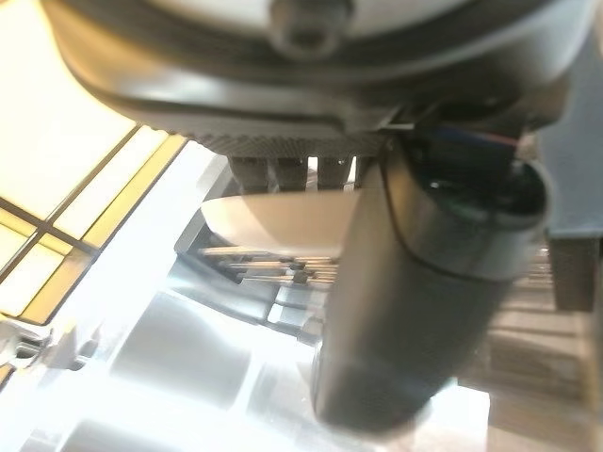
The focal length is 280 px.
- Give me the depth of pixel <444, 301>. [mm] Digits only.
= 58
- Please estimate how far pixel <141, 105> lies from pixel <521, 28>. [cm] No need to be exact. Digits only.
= 7
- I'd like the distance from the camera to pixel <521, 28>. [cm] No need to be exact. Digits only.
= 4
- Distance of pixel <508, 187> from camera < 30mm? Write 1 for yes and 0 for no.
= 0
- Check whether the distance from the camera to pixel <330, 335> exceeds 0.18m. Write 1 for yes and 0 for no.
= 0
